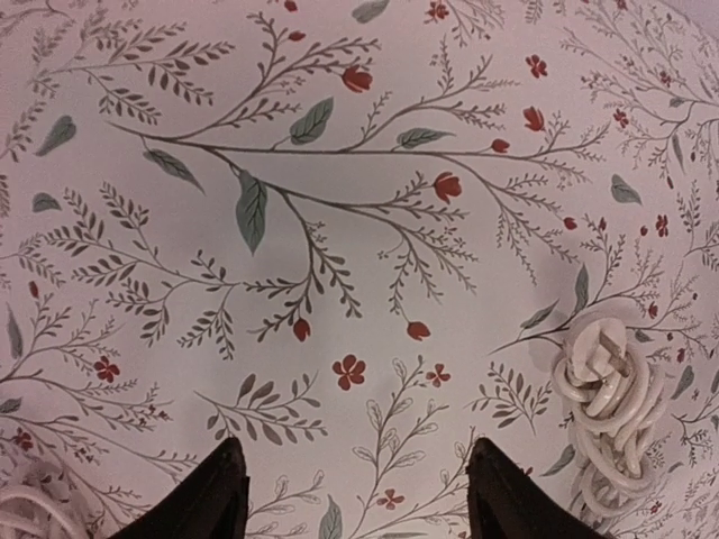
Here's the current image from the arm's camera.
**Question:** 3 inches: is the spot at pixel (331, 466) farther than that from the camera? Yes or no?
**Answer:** Yes

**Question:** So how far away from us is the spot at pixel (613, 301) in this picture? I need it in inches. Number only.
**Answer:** 8.0

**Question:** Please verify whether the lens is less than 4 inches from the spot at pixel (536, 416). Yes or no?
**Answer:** No

